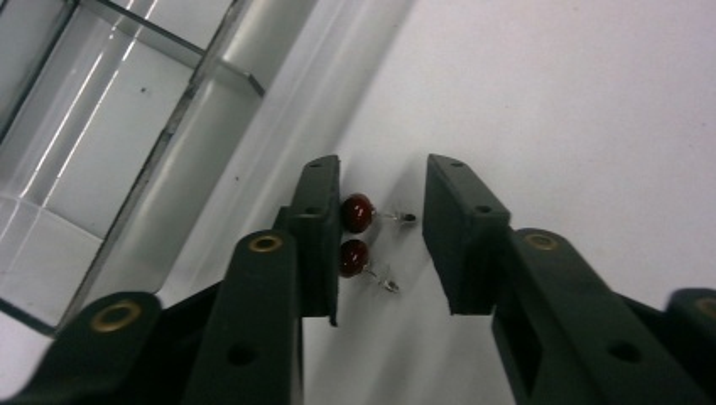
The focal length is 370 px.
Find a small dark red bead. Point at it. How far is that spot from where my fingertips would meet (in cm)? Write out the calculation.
Where the fingertips would meet: at (390, 209), depth ~ 11.2 cm
Small dark red bead: at (357, 206), depth ~ 10.0 cm
Forward = object depth - fingertip depth = 10.0 - 11.2 = -1.2 cm
Right of the fingertips ~ -1.0 cm
Down from the fingertips ~ -0.1 cm
Total distance = sqrt(forward**2 + right**2 + down**2) = sqrt((-1.2)**2 + (-1.0)**2 + (-0.1)**2) = 1.6 cm
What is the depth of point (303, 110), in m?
0.113
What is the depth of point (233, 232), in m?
0.113
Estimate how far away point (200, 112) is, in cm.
11.1
